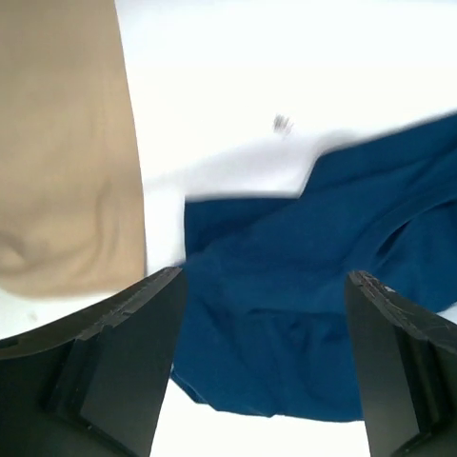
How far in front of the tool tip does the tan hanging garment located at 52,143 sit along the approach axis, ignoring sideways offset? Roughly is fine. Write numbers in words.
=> one hundred ninety-four millimetres
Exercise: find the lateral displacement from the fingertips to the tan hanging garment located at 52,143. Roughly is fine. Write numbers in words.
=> left by two hundred millimetres
